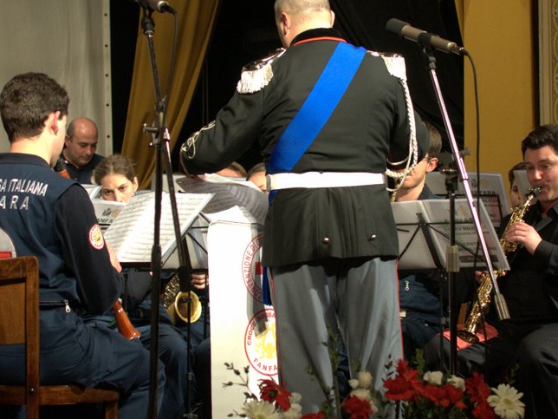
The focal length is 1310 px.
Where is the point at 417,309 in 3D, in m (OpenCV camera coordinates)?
(0.65, 0.47, 6.12)

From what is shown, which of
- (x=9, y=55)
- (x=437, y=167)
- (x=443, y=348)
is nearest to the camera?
(x=443, y=348)

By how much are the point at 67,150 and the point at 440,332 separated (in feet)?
9.74

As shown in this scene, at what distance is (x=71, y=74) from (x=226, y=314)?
15.3 feet

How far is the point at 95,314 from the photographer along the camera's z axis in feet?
14.4

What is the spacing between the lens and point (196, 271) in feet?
17.9

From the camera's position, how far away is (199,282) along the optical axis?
588 cm

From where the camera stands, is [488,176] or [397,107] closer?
[397,107]

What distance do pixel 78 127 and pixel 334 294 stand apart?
136 inches

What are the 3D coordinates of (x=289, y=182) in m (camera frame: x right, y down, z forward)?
(0.04, -0.09, 4.37)

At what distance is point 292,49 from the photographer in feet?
14.6

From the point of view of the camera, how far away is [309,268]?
4.35 m

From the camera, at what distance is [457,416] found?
351 cm

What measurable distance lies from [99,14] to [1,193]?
16.2 ft

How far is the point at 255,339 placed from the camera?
15.3ft

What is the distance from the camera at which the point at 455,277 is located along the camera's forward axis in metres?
4.91

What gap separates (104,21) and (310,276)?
5107 mm

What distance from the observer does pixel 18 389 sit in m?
4.08

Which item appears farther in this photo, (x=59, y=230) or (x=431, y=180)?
(x=431, y=180)

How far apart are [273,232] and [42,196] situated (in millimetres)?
773

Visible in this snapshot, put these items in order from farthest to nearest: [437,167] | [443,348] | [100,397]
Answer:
[437,167], [443,348], [100,397]

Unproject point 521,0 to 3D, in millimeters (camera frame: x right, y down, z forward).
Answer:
(1380, -1190, 7406)

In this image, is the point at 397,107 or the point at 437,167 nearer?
the point at 397,107
